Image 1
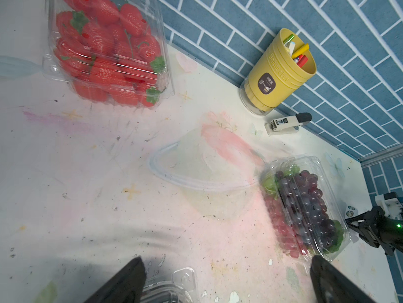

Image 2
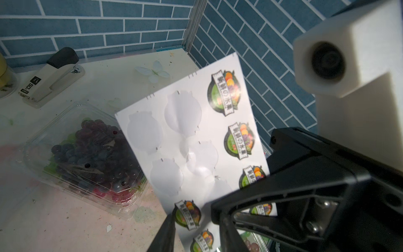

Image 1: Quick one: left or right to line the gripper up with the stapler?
right

